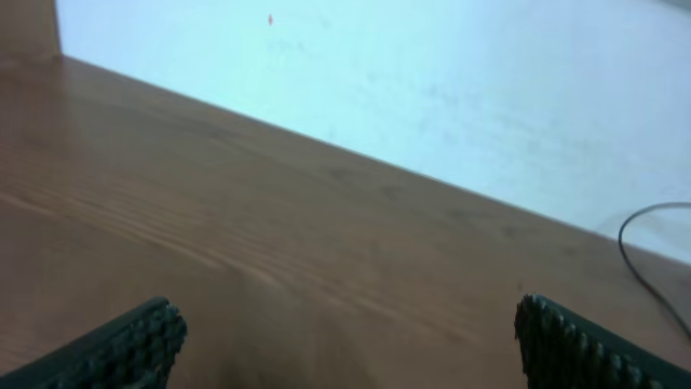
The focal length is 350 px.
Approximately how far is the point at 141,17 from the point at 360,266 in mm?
534

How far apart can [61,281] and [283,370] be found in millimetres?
186

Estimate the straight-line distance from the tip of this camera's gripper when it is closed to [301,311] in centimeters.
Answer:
23.4

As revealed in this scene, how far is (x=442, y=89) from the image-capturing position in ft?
1.85

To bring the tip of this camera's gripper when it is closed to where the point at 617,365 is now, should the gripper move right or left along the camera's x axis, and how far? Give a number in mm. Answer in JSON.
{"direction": "right", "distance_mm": 50}

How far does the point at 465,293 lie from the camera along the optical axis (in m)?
0.40

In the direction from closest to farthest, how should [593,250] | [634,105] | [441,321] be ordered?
[441,321] < [634,105] < [593,250]

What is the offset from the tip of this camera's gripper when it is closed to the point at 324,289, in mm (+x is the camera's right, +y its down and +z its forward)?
(-22, 58, 249)

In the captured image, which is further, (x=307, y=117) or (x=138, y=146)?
(x=307, y=117)

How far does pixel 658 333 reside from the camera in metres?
0.45

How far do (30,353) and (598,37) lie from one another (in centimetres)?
72.0

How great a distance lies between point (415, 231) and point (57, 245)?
38.4 centimetres

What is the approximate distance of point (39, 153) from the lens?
382mm

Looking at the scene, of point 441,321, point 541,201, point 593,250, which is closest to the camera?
point 441,321

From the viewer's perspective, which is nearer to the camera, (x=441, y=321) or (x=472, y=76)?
(x=441, y=321)

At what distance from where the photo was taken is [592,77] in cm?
53.3

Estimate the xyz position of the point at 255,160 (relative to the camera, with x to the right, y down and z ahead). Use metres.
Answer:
(-0.134, -0.050, 0.504)

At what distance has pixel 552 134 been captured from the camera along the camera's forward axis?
1.901 ft

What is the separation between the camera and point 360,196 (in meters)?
0.51

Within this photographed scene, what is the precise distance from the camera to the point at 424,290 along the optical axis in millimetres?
386

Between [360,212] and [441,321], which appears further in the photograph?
[360,212]

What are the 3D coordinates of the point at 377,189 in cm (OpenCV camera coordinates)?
(4.5, -0.9, 54.1)

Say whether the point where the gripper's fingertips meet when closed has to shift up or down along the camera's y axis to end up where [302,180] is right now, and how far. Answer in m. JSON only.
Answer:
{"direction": "up", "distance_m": 0.054}

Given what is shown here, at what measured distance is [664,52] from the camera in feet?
1.67

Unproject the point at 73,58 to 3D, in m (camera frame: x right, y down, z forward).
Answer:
(-0.480, -0.239, 0.606)

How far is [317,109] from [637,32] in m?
0.49

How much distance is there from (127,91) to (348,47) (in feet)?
1.20
